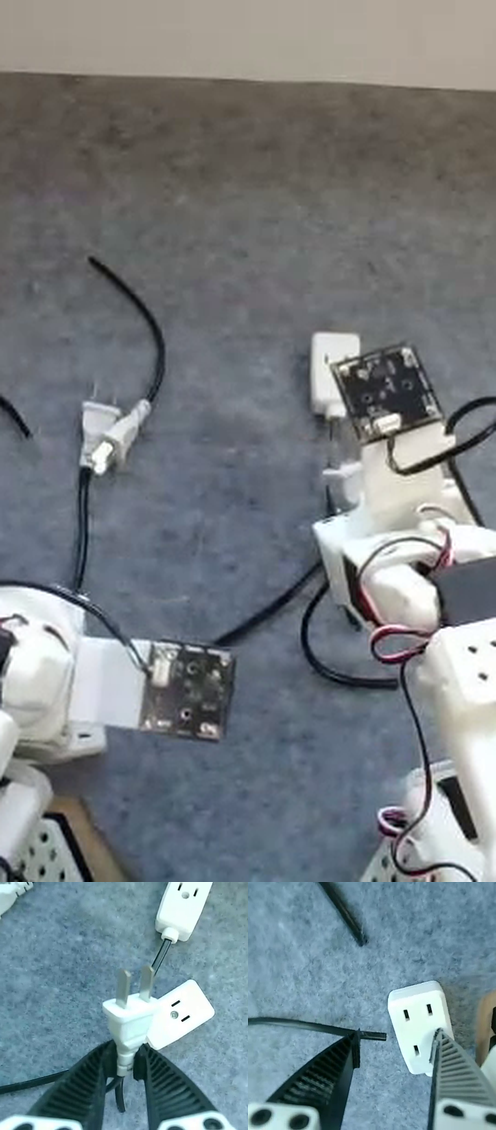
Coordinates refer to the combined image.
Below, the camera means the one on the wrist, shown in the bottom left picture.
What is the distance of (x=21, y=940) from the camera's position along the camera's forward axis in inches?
6.99

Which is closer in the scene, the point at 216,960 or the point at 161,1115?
the point at 161,1115

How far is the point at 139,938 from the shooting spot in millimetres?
175

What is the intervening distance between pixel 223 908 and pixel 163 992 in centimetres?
8.2

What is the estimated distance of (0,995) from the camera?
0.569 feet

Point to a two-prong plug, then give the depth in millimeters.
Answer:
[127, 1018], 100 millimeters

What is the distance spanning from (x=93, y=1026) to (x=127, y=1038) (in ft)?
0.213

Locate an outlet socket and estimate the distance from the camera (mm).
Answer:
[181,1014], 149 mm

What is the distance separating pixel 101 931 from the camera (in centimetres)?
17.6

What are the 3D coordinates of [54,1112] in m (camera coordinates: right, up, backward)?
(-0.023, -0.036, -0.081)

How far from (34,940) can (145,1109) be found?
14.5cm

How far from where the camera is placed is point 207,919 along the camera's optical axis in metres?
0.175

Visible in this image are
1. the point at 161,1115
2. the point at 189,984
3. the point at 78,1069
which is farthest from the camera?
the point at 189,984

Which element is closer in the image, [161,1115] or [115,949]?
[161,1115]

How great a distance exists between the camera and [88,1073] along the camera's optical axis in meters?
0.100

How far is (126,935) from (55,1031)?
87 mm

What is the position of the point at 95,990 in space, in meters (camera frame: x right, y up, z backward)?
(-0.021, 0.011, -0.172)

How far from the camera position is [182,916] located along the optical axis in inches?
6.21

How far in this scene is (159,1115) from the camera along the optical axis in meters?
0.080
